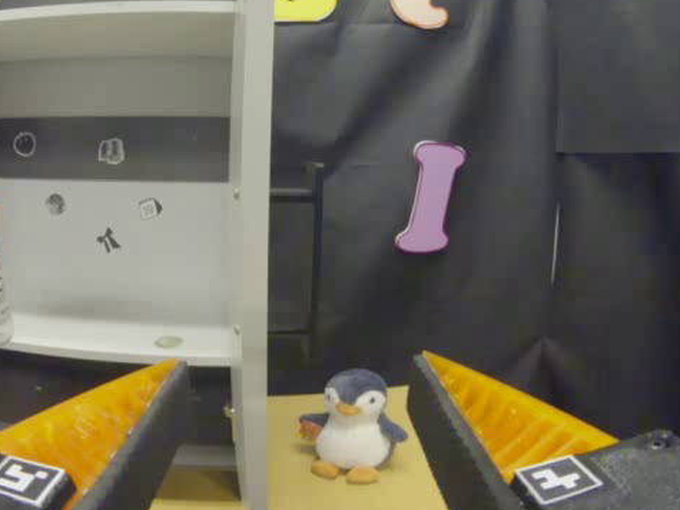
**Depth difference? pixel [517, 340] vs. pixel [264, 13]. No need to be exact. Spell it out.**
Nine hundred fifty-eight millimetres

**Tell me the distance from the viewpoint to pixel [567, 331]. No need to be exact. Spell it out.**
One thousand one hundred seventeen millimetres

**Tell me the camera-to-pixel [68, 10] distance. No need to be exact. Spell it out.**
Three hundred fifty-five millimetres

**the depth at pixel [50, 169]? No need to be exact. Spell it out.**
Five hundred ninety-one millimetres

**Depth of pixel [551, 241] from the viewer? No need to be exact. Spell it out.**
One thousand one hundred fifteen millimetres

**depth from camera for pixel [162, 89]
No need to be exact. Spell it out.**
Five hundred ninety-nine millimetres

